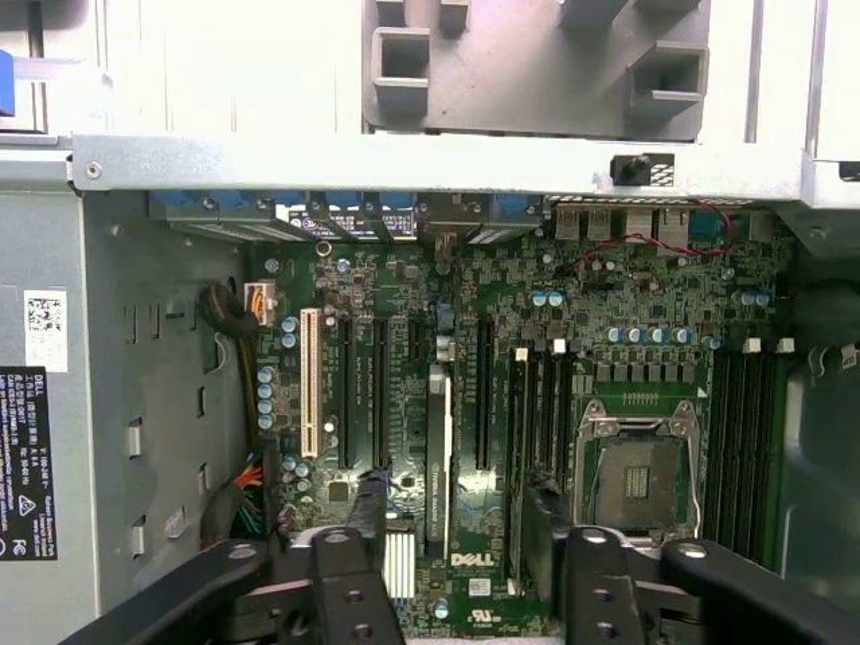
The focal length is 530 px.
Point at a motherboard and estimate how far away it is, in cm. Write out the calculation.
Location: (601, 325)
Opposite edges: (265, 435), (724, 412)
Size in the image = √((724 − 265)² + (435 − 412)²) = 460 px
True size ≈ 27.7 cm
Depth = focal length × true size ÷ size in the image = 530 × 27.7 ÷ 460 = 31.9 cm
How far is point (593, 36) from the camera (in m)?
0.32
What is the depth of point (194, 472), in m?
0.25
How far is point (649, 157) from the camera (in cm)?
16.1
